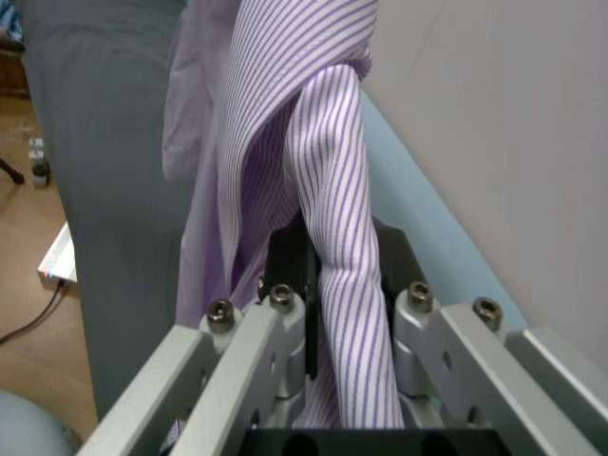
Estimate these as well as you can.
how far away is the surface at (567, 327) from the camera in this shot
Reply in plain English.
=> Looking through the camera, the surface at (567, 327) is about 21.4 inches away.
